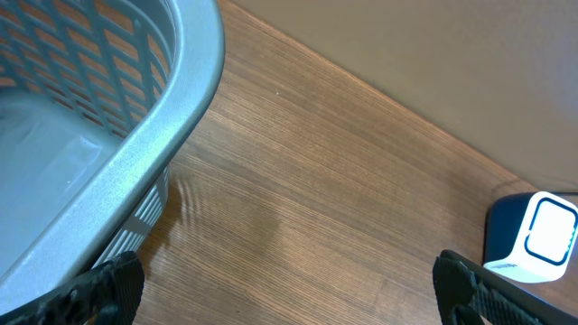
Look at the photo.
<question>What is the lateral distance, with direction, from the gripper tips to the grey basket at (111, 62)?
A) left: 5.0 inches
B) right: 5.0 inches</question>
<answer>A)</answer>
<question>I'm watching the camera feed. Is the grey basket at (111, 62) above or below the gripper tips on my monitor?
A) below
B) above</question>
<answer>B)</answer>
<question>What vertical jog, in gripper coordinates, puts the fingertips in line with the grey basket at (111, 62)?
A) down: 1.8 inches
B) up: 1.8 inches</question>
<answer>B)</answer>
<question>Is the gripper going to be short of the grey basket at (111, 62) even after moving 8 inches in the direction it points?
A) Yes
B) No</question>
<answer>B)</answer>
